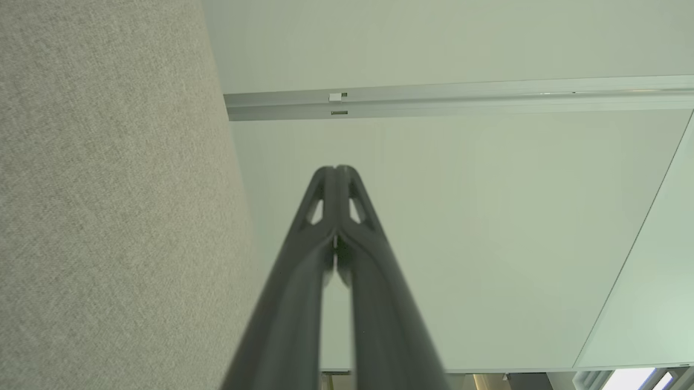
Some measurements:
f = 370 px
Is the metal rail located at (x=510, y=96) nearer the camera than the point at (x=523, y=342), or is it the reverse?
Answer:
the metal rail located at (x=510, y=96)
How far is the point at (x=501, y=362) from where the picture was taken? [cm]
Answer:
approx. 123.6 centimetres
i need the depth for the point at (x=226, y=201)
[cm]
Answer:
approx. 38.5 centimetres
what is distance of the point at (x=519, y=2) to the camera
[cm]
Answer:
approx. 59.8 centimetres
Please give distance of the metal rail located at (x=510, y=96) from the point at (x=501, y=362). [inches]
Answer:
approx. 36.1 inches
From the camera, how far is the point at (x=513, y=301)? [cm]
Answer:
approx. 106.3 centimetres
